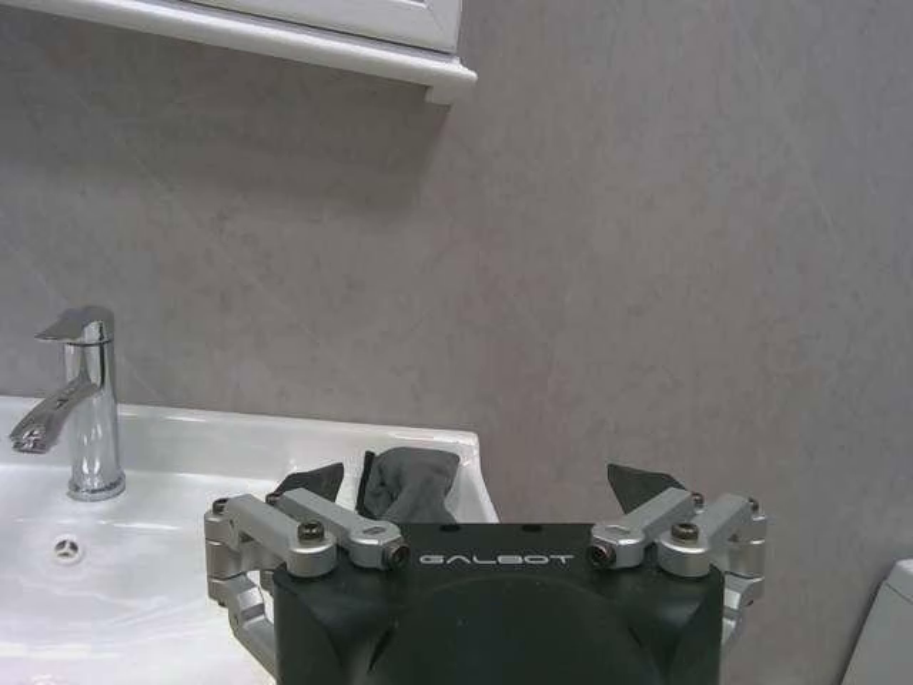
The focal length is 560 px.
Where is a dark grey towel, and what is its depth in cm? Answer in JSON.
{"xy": [407, 481], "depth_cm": 56.6}
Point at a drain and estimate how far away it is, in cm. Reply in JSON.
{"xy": [67, 550], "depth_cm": 51.7}
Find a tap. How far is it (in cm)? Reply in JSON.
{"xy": [77, 414], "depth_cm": 52.6}
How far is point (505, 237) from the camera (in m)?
0.626
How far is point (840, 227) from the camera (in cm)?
69.1
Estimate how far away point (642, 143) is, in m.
0.621
